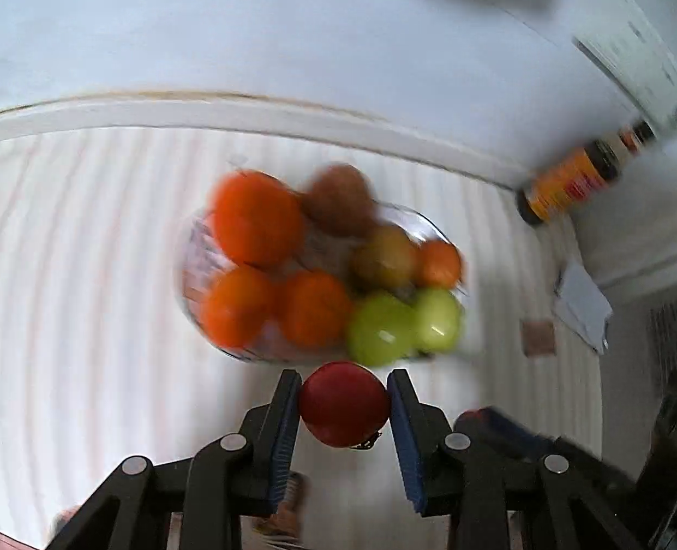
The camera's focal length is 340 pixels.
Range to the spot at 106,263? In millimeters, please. 265
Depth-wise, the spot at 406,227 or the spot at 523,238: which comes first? spot at 406,227
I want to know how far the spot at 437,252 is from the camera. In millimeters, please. 313
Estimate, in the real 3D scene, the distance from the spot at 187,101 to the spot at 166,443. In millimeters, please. 338
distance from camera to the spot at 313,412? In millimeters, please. 102
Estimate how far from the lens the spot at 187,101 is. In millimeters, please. 299
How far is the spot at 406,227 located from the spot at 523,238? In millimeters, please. 227
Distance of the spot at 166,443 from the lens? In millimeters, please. 237
